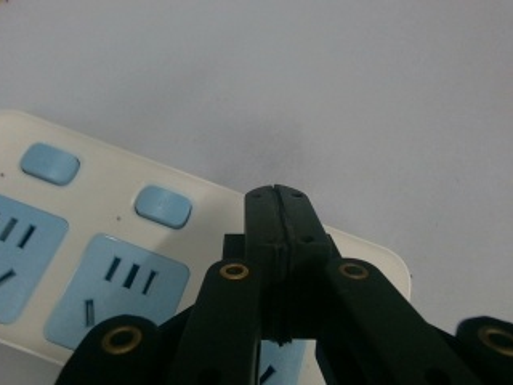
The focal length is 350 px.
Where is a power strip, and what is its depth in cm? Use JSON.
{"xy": [61, 235], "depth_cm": 11.2}
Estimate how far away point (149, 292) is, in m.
0.109
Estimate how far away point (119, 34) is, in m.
0.184
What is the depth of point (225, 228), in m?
0.121
